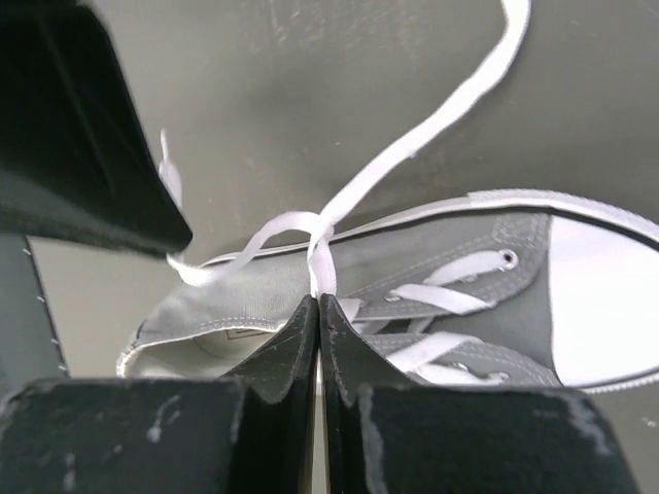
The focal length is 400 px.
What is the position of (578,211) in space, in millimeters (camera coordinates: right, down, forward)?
(100, -16, 161)

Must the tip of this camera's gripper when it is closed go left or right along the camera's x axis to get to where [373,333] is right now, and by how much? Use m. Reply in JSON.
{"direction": "right", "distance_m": 0.022}

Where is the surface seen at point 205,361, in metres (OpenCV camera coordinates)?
(-0.070, 0.063, 0.228)

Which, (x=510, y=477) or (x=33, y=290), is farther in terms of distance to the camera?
(x=33, y=290)

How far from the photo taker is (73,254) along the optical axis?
0.968 feet

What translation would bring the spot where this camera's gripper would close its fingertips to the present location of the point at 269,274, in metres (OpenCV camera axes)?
(-0.027, -0.008, 0.056)

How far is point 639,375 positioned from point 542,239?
63mm

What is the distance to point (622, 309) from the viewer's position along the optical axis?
0.149m

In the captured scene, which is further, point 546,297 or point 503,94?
point 503,94

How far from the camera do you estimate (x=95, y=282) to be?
29.2 centimetres

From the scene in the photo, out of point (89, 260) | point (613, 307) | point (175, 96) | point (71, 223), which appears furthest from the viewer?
point (89, 260)

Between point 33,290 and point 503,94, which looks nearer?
point 503,94

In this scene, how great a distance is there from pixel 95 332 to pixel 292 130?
21.5 cm

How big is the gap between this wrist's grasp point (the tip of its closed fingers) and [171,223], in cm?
6.1

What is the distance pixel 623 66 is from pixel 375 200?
12.4 centimetres

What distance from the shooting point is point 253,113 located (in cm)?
23.2

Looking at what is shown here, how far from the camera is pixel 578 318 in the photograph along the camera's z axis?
0.153m

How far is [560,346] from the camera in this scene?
156mm

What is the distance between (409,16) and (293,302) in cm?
15.2

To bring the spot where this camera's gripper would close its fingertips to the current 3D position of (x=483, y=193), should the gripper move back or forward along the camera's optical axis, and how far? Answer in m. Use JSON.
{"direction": "forward", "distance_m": 0.034}

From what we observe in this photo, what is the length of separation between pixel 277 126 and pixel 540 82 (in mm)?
134

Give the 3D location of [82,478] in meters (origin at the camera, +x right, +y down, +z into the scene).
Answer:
(-0.018, 0.017, 0.030)

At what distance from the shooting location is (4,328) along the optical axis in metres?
0.325

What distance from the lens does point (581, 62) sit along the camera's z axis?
17.8 centimetres

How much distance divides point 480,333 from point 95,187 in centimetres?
14.8

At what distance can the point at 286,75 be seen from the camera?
0.223 meters

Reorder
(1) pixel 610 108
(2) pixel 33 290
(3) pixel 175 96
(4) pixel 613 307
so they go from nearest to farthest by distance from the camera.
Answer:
(4) pixel 613 307 < (1) pixel 610 108 < (3) pixel 175 96 < (2) pixel 33 290
